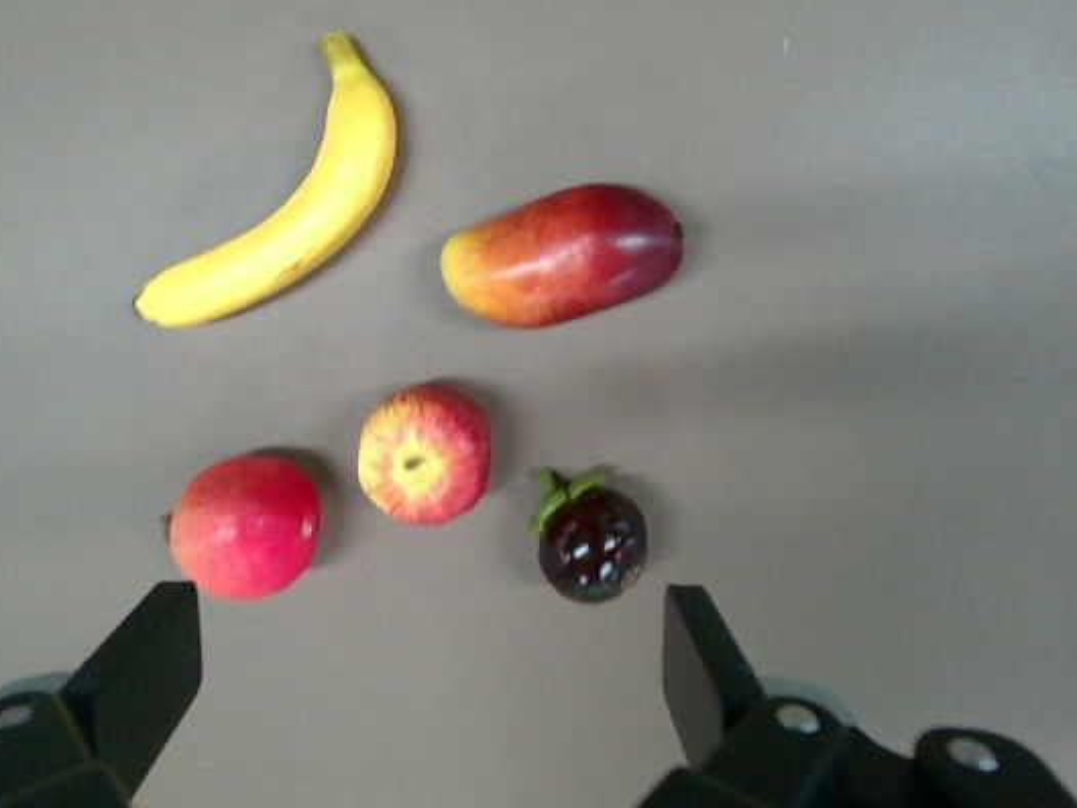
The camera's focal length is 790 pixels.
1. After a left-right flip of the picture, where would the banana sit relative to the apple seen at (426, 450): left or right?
right
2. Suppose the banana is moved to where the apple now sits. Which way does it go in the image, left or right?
right
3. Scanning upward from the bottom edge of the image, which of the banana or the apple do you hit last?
the banana
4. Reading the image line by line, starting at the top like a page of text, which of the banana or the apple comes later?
the apple
